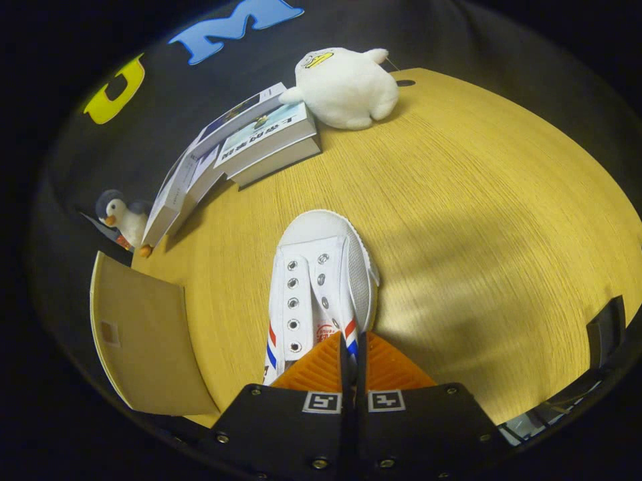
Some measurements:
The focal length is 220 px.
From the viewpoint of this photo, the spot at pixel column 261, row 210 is 32 cm away.
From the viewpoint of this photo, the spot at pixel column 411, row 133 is 26 cm away.
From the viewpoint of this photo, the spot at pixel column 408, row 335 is 16 cm away.
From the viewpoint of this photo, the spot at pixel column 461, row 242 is 17 cm away.
